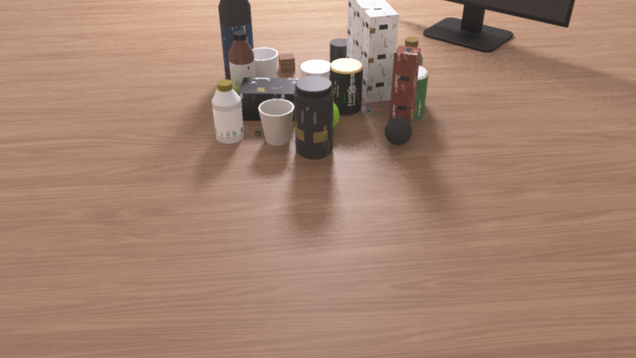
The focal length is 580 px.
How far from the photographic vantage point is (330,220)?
3.323ft

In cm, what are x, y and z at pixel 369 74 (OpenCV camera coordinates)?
(11.8, -23.7, 132.1)

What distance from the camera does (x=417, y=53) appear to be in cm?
114.1

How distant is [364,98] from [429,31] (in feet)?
1.511

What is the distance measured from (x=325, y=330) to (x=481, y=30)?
1178 mm

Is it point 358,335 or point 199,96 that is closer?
point 358,335

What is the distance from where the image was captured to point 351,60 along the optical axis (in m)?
1.294

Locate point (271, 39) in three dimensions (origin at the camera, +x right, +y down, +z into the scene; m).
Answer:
(-0.135, -0.401, 1.679)

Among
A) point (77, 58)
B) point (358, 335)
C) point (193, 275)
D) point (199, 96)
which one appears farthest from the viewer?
point (77, 58)

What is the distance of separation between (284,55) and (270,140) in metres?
0.371

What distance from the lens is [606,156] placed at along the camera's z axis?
3.849 feet

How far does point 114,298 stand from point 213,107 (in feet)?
1.520

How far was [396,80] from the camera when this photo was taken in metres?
1.175

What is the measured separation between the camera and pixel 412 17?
182.3cm

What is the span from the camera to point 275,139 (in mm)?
1202

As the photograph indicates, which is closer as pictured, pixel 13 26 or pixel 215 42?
pixel 215 42

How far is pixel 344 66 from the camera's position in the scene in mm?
1268
